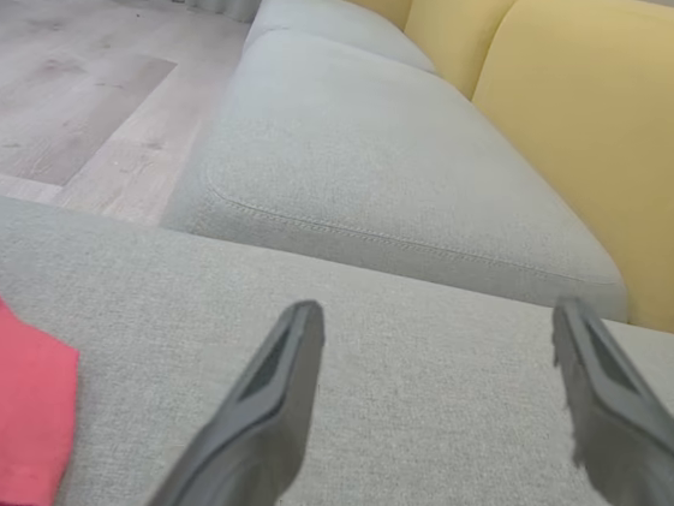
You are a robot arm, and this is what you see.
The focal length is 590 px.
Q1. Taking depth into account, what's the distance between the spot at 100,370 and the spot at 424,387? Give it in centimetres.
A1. About 16.7 cm.

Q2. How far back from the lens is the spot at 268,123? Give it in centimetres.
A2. About 78.4 cm.

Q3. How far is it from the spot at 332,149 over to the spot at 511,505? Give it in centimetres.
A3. About 53.4 cm.

